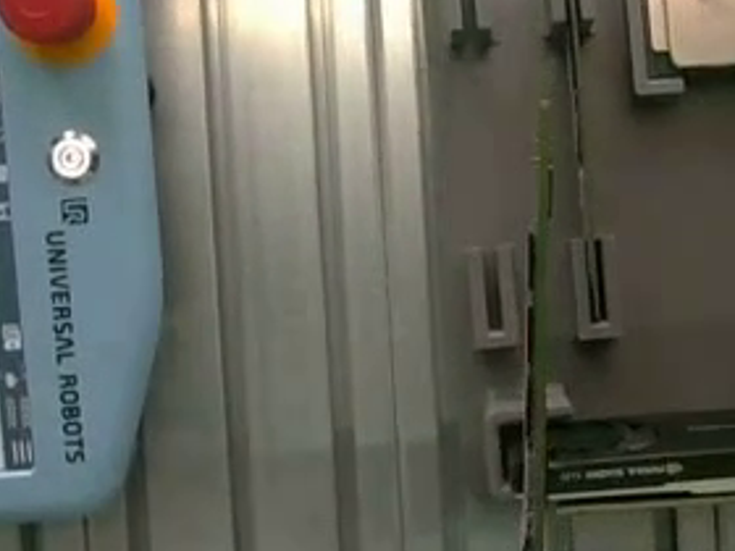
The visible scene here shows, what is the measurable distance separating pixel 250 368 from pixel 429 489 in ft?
0.264

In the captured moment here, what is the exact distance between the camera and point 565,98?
14.80 inches

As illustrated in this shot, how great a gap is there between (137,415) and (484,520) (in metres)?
0.131

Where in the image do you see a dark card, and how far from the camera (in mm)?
(678,455), 299 mm

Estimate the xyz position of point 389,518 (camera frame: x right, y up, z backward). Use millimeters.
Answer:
(9, -91, -386)

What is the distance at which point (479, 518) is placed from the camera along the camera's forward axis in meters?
0.382

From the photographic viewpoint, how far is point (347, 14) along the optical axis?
394 mm

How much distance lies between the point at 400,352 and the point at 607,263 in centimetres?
8.5

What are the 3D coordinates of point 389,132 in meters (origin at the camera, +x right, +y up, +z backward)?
(0.009, 0.053, -0.391)

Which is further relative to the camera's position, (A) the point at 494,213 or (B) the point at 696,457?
(A) the point at 494,213

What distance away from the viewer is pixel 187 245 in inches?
15.63

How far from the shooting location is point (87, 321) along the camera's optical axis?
1.196 feet

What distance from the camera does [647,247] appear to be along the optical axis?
37.1cm

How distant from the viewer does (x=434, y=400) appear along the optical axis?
38.5cm

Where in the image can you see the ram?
[542, 329]

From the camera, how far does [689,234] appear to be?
370 millimetres

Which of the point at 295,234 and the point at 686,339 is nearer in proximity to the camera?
the point at 686,339

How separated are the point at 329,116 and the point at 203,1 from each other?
6.4 centimetres

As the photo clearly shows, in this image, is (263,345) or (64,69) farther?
(263,345)
